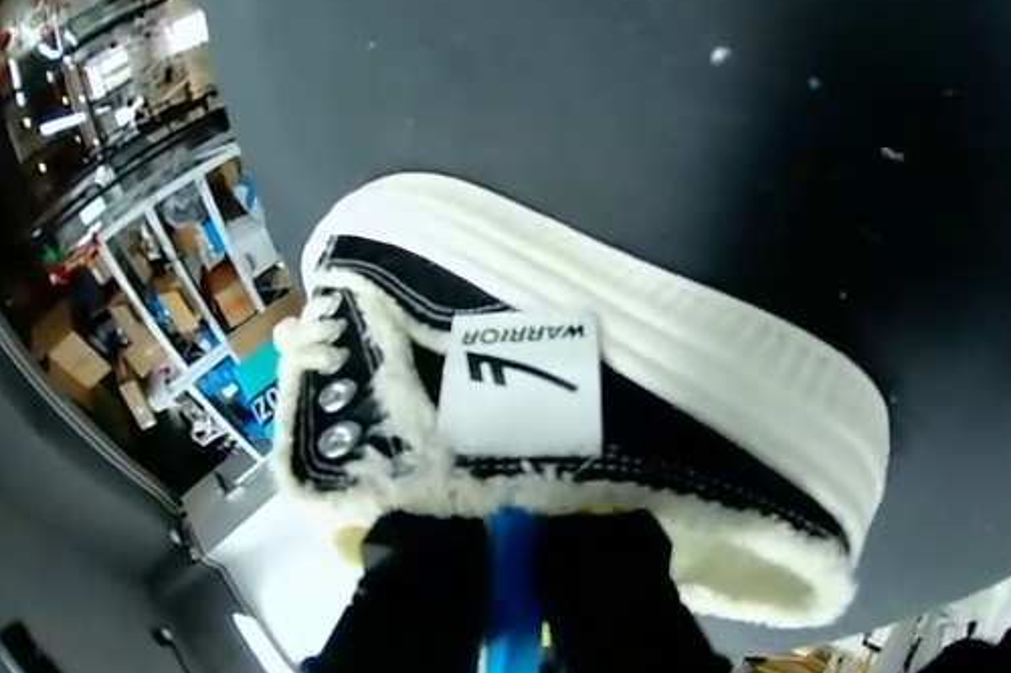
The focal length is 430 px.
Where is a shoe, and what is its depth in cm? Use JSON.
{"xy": [747, 433], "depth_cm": 8.0}
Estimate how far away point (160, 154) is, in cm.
193.4
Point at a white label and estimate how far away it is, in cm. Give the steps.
Pixel: (520, 372)
Opposite edges: (443, 385), (599, 385)
Size in pixels = 599 - 443 = 156 px
Actual size: about 3.6 cm
Depth = focal length * actual size / size in pixels = 430 * 3.6 / 156 = 9.9 cm
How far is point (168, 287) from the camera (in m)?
2.011
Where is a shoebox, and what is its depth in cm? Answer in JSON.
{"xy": [225, 285], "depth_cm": 236.9}
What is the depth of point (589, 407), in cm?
8.9
